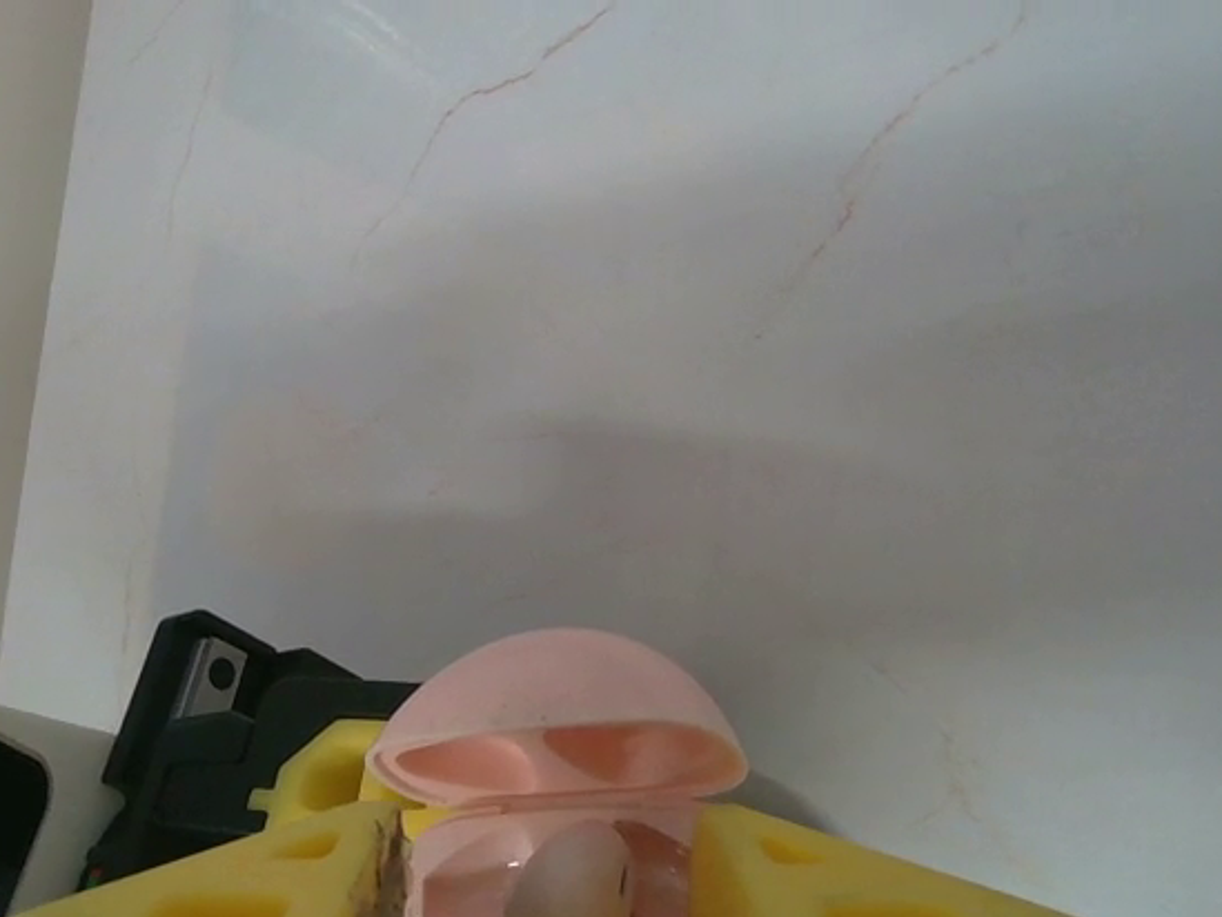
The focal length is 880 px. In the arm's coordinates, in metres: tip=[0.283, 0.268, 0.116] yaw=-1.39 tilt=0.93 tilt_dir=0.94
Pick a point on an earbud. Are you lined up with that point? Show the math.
Earbud: pixel (564, 902)
Spot straight below the gripper: (586, 840)
Gap right in the picture ≈ 0.000 m
Gap up in the picture ≈ -0.006 m
Picture right, in the arm's axes = (cos(yaw), sin(yaw)) = (cos(-1.39), sin(-1.39)) = (0.180, -0.984)
Picture up, in the arm's axes = (-sin(yaw), cos(yaw)) = (0.984, 0.180)
Move = gap right * picture right + gap up * picture up = 0.000 * (0.180, -0.984) + (-0.006) * (0.984, 0.180) = (-0.006, -0.001) m
New position = tip + move = (0.283, 0.268) + (-0.006, -0.001) = (0.277, 0.267) m
Distance to move = sqrt((-0.006)^2 + (-0.001)^2) = 0.006 m
Lined up (within 0.02 m)? 0.006 < 0.02, so yes
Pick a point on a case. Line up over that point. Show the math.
Case: pixel (553, 713)
Spot straight below the gripper: (586, 840)
Gap right in the picture ≈ -0.002 m
Gap up in the picture ≈ 0.015 m
Picture right, in the arm's axes = (cos(yaw), sin(yaw)) = (cos(-1.39), sin(-1.39)) = (0.180, -0.984)
Picture up, in the arm's axes = (-sin(yaw), cos(yaw)) = (0.984, 0.180)
Move = gap right * picture right + gap up * picture up = -0.002 * (0.180, -0.984) + 0.015 * (0.984, 0.180) = (0.014, 0.005) m
New position = tip + move = (0.283, 0.268) + (0.014, 0.005) = (0.297, 0.273) m
Distance to move = sqrt(0.014^2 + 0.005^2) = 0.015 m
Lined up already (within 0.02 m)? 0.015 < 0.02, so yes
